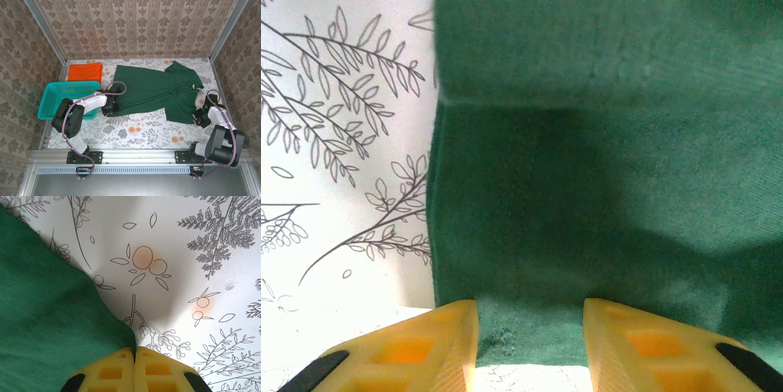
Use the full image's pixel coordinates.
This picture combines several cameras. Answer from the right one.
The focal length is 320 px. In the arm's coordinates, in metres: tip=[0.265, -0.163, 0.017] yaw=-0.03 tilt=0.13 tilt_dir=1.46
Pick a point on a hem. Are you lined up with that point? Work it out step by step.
Hem: at (506, 326)
Spot straight below the gripper: (530, 308)
Error right in the image ≈ -0.009 m
Error up in the image ≈ -0.008 m
Image right, in the arm's axes = (cos(yaw), sin(yaw)) = (cos(-0.03), sin(-0.03)) = (1.000, -0.030)
Image up, in the arm's axes = (-sin(yaw), cos(yaw)) = (0.030, 1.000)
Move = error right * image right + error up * image up = -0.009 * (1.000, -0.030) + (-0.008) * (0.030, 1.000) = (-0.009, -0.008) m
New position = tip + move = (0.265, -0.163) + (-0.009, -0.008) = (0.256, -0.171) m
Distance to move = sqrt((-0.009)^2 + (-0.008)^2) = 0.012 m
Lined up (within 0.02 m)? 0.012 < 0.02, so yes
